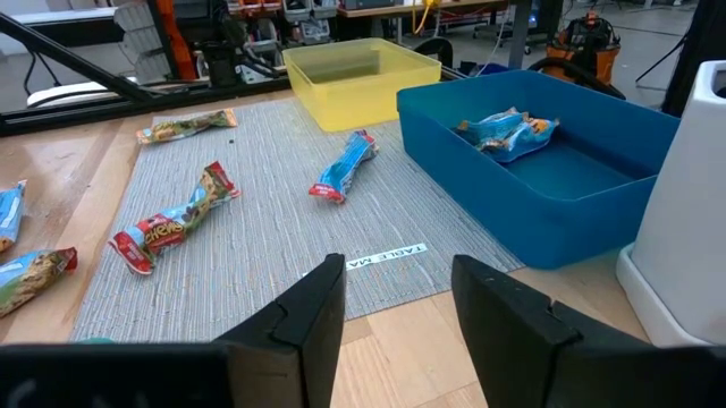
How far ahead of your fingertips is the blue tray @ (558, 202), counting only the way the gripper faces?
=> 11.8 cm
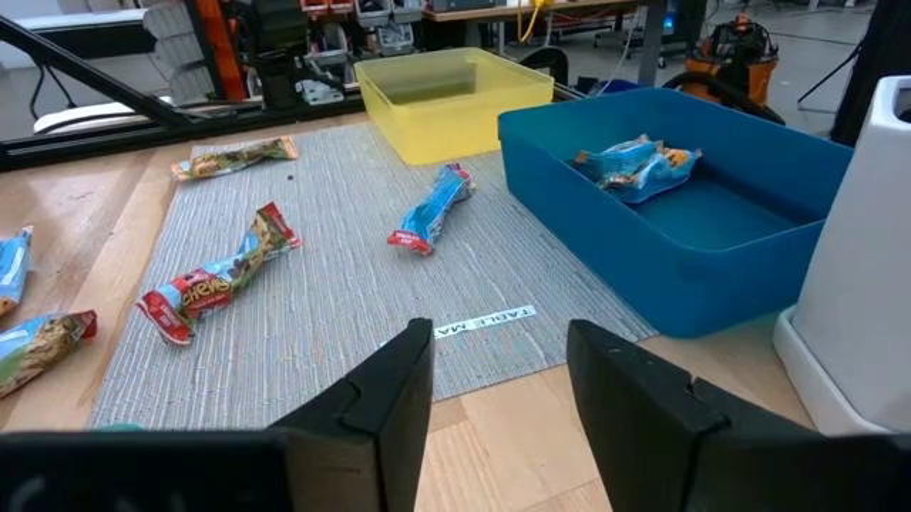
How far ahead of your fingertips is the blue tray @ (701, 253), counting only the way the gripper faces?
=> 11.8 cm
